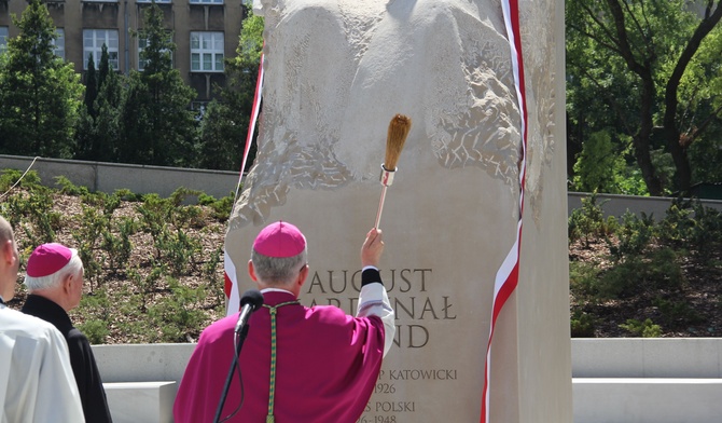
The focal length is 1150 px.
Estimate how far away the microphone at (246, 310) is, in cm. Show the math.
Edges: (260, 292), (235, 331)
Real size across the line of sight: about 17.9 cm
Apparent size = sqrt((260 - 235)^2 + (331 - 292)^2) = 46 px
Distance from the camera = focal length * real size / apparent size = 1150 * 17.9 / 46 = 447.5 cm
